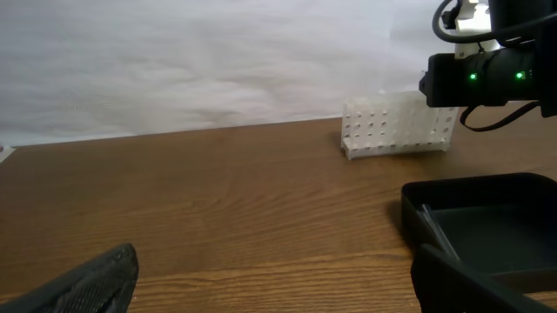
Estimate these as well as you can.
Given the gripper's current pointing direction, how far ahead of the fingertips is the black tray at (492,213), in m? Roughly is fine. 0.23
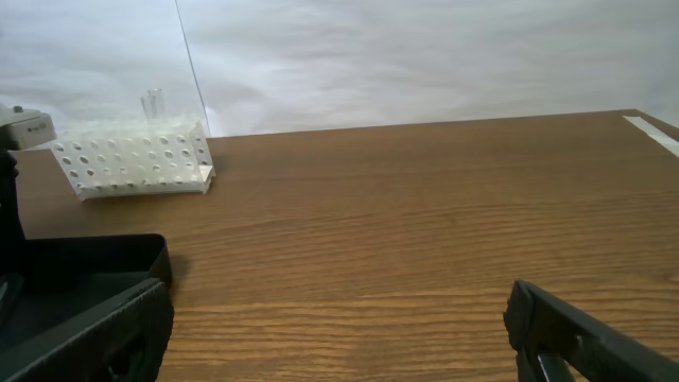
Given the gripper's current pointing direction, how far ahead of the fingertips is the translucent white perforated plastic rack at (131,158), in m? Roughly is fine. 0.34
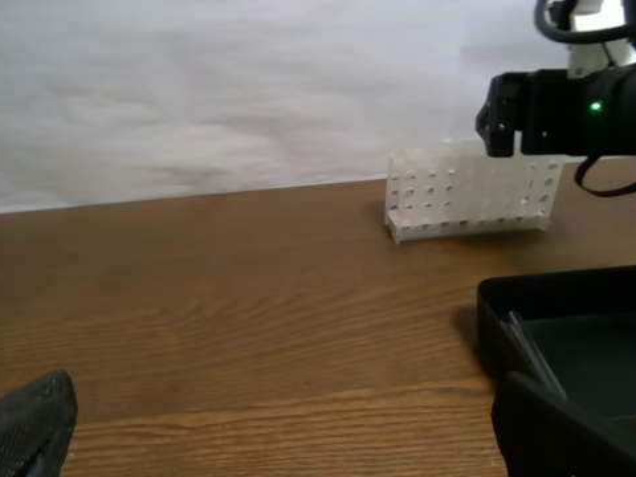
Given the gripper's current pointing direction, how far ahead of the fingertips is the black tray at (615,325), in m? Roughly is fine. 0.23
